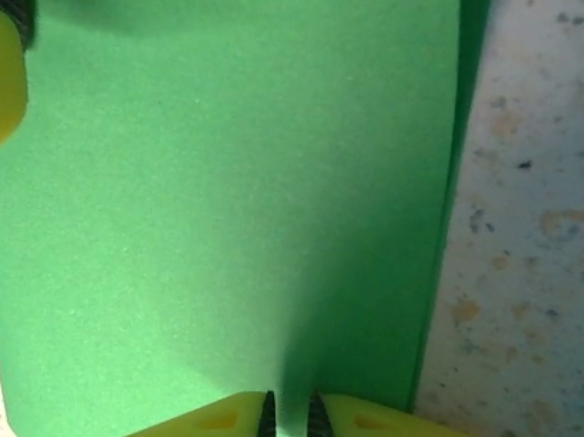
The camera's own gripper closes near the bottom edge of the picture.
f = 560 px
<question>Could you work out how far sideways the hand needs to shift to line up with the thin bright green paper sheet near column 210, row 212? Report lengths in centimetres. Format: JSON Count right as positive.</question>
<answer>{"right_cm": -1.3}</answer>
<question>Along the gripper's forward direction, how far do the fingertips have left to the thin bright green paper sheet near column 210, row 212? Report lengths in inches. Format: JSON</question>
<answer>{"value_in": 0.4}</answer>
